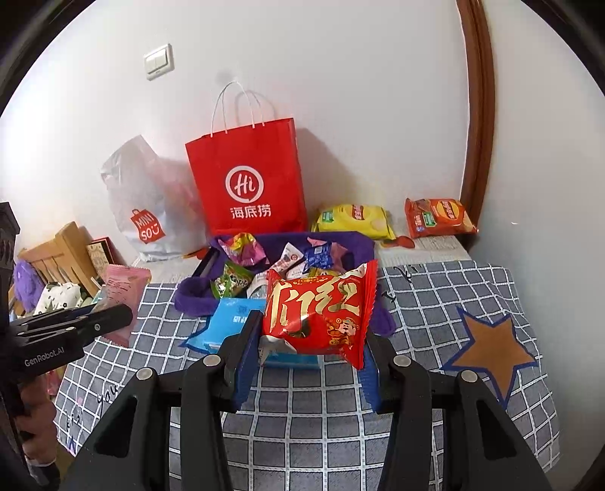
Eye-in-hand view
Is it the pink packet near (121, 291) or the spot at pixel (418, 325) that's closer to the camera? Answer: The pink packet near (121, 291)
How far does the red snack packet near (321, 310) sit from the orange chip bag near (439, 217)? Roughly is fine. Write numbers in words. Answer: Twenty-one inches
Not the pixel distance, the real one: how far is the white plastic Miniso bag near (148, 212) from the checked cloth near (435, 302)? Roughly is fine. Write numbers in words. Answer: Twenty-four inches
